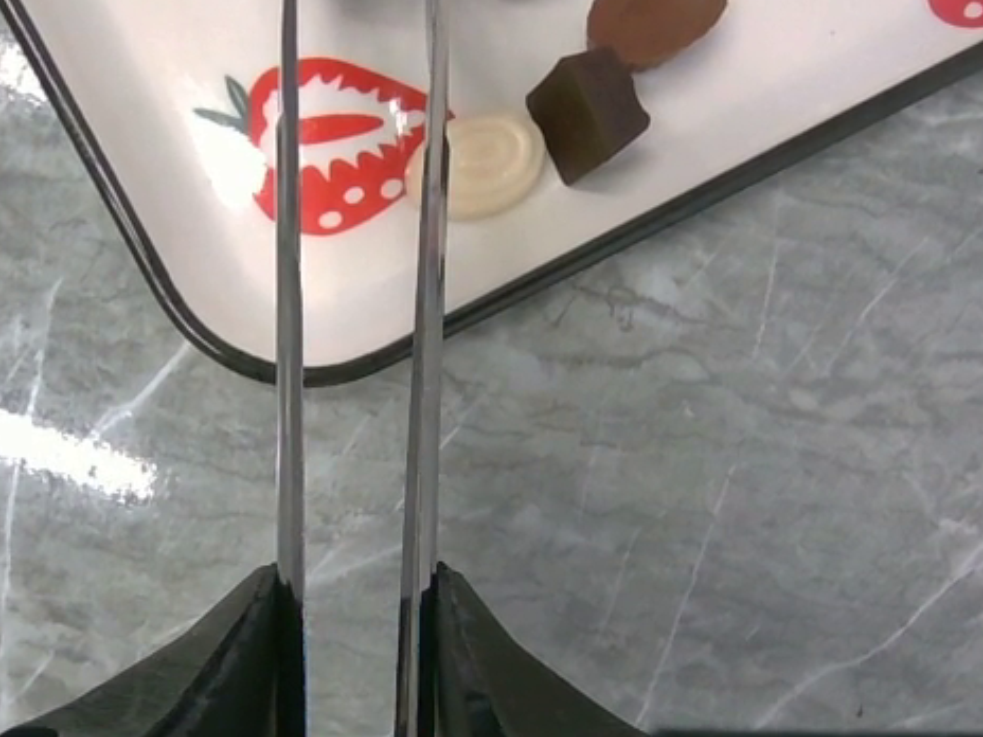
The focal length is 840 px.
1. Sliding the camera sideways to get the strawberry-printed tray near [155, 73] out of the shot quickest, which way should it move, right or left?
Right
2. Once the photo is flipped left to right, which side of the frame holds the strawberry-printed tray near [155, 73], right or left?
Right
